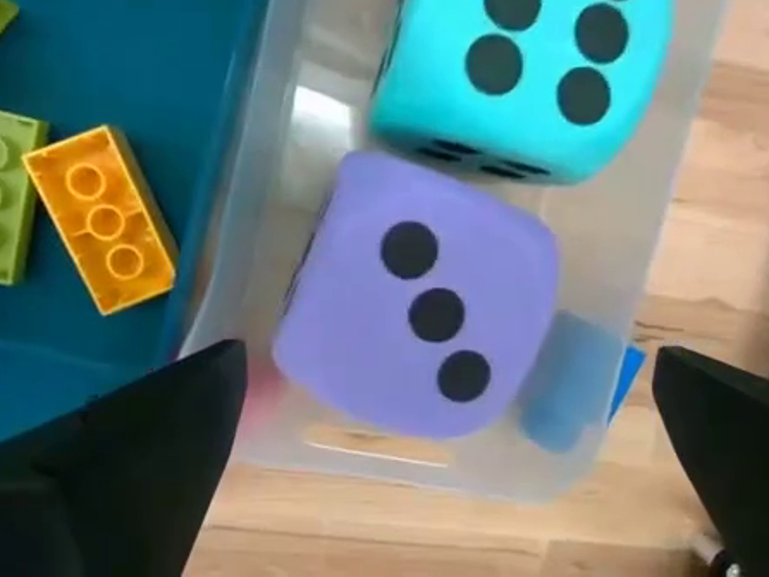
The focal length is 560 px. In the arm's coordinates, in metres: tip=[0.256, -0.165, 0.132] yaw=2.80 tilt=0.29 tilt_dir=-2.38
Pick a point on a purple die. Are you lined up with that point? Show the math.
Purple die: pixel (418, 304)
Spot straight below the gripper: (411, 311)
Offset right in the picture ~ 0.002 m
Offset up in the picture ~ 0.003 m
Picture right, in the arm's axes = (cos(yaw), sin(yaw)) = (cos(2.80), sin(2.80)) = (-0.942, 0.335)
Picture up, in the arm's axes = (-sin(yaw), cos(yaw)) = (-0.335, -0.942)
Move = offset right * picture right + offset up * picture up = 0.002 * (-0.942, 0.335) + 0.003 * (-0.335, -0.942) = (-0.003, -0.002) m
New position = tip + move = (0.256, -0.165) + (-0.003, -0.002) = (0.253, -0.167) m
Length of the move = sqrt((-0.003)**2 + (-0.002)**2) = 0.004 m
Lined up (within 0.02 m)? 0.004 < 0.02, so yes
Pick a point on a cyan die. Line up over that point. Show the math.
Cyan die: pixel (539, 50)
Spot straight below the gripper: (411, 311)
Offset right in the picture ~ 0.036 m
Offset up in the picture ~ 0.075 m
Picture right, in the arm's axes = (cos(yaw), sin(yaw)) = (cos(2.80), sin(2.80)) = (-0.942, 0.335)
Picture up, in the arm's axes = (-sin(yaw), cos(yaw)) = (-0.335, -0.942)
Move = offset right * picture right + offset up * picture up = 0.036 * (-0.942, 0.335) + 0.075 * (-0.335, -0.942) = (-0.059, -0.059) m
New position = tip + move = (0.256, -0.165) + (-0.059, -0.059) = (0.197, -0.224) m
Length of the move = sqrt((-0.059)**2 + (-0.059)**2) = 0.083 m
Already lined up (within 0.02 m)? 0.083 >= 0.02, so no
